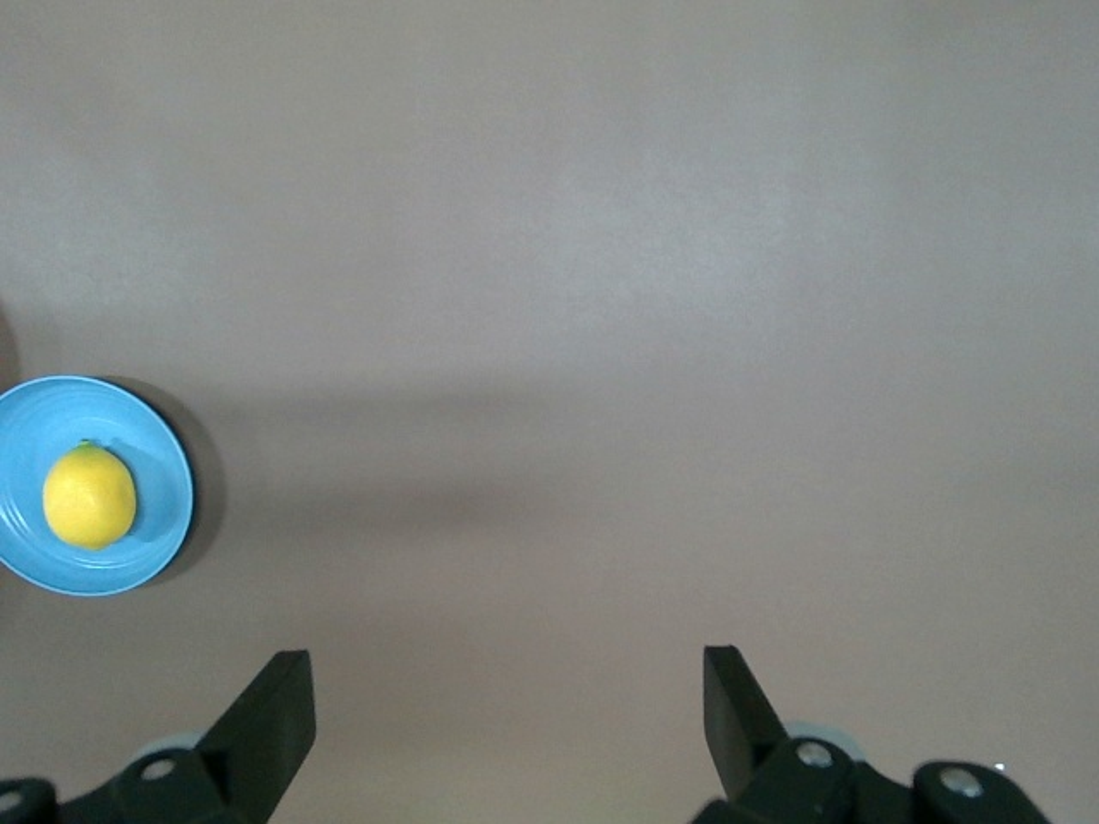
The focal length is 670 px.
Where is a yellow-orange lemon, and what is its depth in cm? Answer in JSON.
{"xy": [88, 495], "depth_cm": 54.0}
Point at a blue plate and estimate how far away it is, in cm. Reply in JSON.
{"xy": [158, 450], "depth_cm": 57.8}
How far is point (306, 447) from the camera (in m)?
0.592
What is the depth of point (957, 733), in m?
0.629
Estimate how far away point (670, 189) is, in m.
0.557
